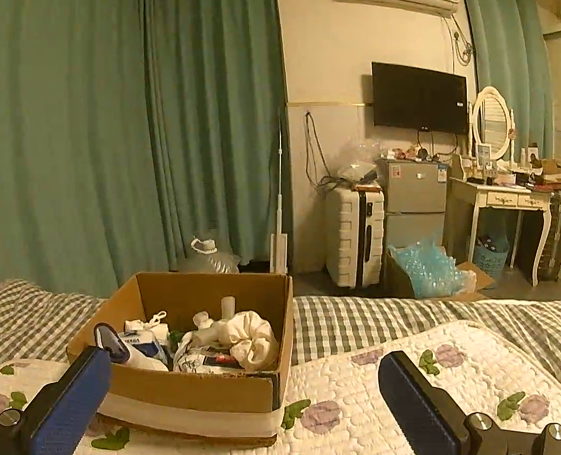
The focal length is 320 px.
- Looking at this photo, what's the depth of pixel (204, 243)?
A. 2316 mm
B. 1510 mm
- B.
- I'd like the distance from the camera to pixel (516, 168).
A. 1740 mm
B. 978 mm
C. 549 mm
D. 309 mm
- A.
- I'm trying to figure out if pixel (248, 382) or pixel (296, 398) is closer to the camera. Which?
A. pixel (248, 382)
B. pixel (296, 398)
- A.
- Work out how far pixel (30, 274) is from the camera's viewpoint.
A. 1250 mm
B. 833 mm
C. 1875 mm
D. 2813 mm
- B.
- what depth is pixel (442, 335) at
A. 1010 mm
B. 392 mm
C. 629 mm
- B.
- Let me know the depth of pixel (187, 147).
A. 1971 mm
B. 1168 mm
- A.
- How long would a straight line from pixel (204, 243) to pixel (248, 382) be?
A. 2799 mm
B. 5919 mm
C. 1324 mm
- C.
